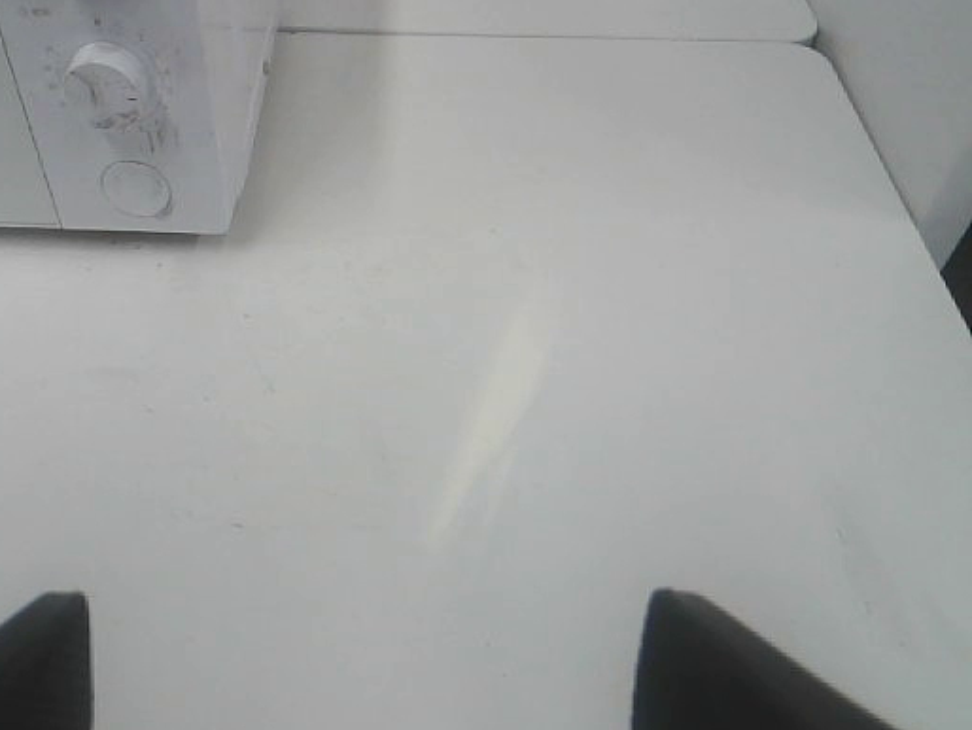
Operator: Is the width of the button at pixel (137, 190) smaller than 3 inches? Reply YES or NO.
Robot: YES
Operator: Does the button need moving right or left to be centred horizontally in the frame?
Robot: right
